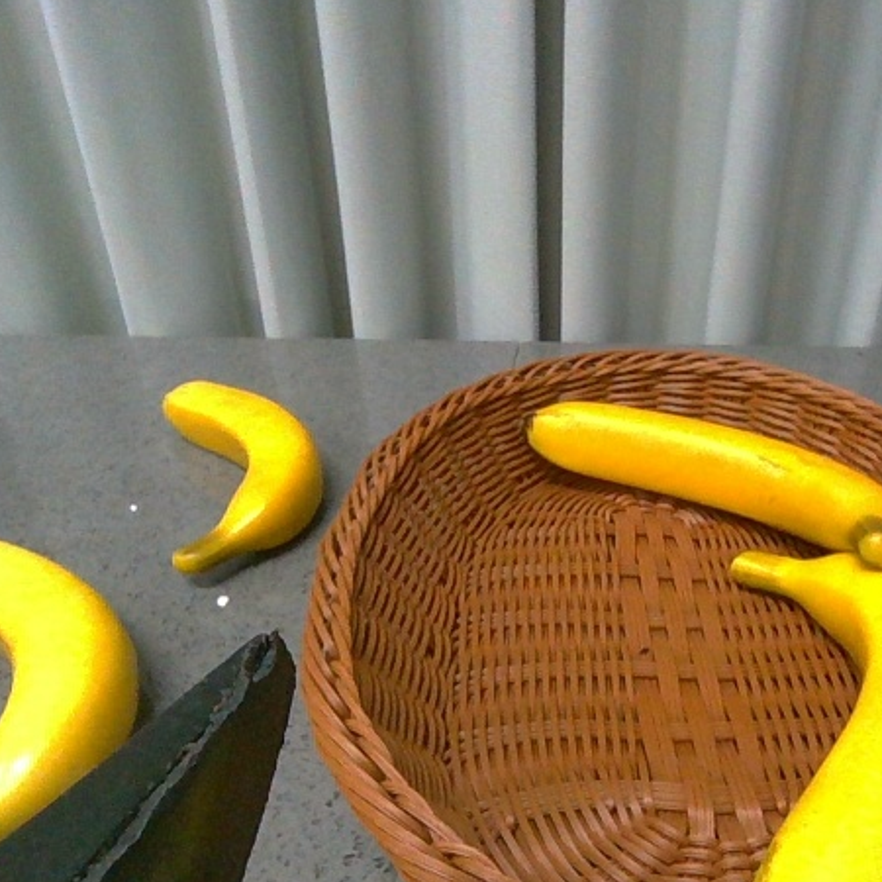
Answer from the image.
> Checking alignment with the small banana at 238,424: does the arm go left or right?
left
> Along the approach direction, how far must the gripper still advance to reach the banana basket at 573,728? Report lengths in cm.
11.9 cm
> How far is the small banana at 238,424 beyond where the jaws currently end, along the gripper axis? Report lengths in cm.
31.2 cm
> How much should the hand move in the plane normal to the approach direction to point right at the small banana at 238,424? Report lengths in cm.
16.6 cm left, 12.4 cm down
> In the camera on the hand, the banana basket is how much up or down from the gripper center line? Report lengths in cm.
14.8 cm down
